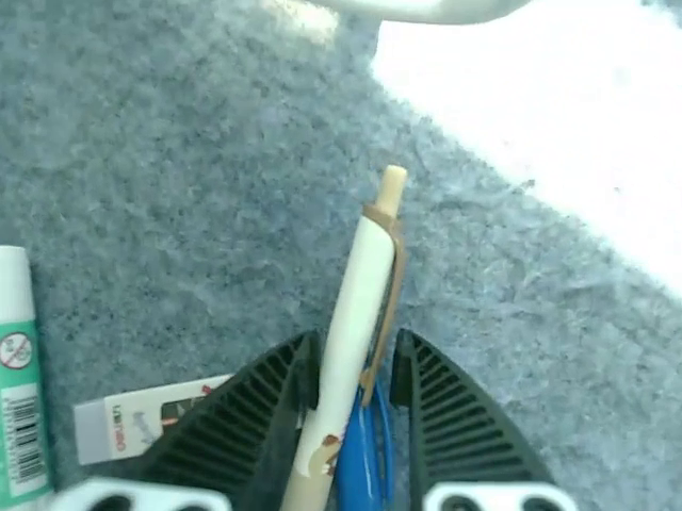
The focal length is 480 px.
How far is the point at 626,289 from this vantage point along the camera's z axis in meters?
0.131

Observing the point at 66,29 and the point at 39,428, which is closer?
the point at 39,428

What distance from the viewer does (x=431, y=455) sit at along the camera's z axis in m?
0.085

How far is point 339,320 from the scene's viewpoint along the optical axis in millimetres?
115

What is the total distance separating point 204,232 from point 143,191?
0.076 feet

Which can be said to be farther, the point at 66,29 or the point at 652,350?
the point at 66,29

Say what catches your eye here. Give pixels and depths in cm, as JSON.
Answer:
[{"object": "pen", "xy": [358, 308], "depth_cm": 11.3}]

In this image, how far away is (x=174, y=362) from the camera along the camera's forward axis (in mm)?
139

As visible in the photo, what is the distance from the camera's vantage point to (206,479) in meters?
0.080

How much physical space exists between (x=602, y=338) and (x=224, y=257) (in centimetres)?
10.8

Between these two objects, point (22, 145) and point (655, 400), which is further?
point (22, 145)

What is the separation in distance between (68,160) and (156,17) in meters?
0.053

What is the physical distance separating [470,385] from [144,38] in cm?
14.2

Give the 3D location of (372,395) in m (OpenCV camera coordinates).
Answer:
(0.005, 0.036, 0.124)

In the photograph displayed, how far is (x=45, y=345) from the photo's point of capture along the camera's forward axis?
14.4 centimetres

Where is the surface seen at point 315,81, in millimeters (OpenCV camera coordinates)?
(-11, -53, 145)

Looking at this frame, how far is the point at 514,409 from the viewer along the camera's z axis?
13.0 centimetres

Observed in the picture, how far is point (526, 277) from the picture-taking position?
5.22 inches
